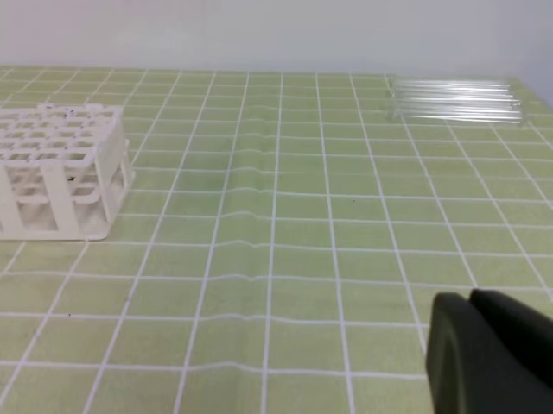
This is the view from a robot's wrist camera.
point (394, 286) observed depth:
35.2cm
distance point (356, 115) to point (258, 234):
25.5cm
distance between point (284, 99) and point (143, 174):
22.7cm
